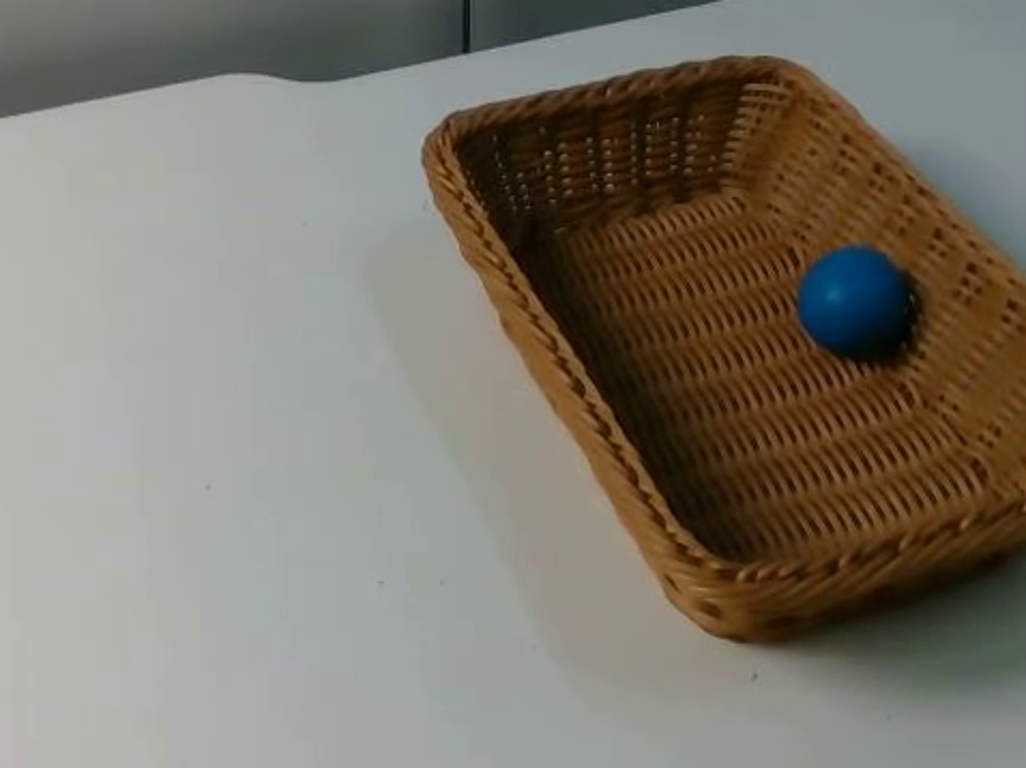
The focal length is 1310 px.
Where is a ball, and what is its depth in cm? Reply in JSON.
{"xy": [853, 301], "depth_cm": 56.2}
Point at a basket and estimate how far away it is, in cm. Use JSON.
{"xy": [559, 372], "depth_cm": 48.8}
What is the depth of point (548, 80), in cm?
74.3
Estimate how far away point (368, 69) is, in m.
0.824
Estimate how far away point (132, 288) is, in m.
0.620
